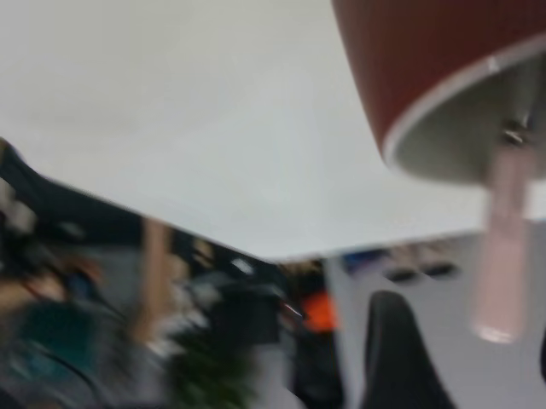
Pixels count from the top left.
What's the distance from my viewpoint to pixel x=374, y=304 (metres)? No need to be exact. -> 0.1 m
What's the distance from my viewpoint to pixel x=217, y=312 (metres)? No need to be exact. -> 2.0 m
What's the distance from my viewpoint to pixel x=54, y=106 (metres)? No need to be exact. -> 0.3 m
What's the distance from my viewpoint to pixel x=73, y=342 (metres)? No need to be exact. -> 1.3 m
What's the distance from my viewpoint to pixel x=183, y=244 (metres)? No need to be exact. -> 1.6 m
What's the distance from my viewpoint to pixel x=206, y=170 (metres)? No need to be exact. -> 0.4 m
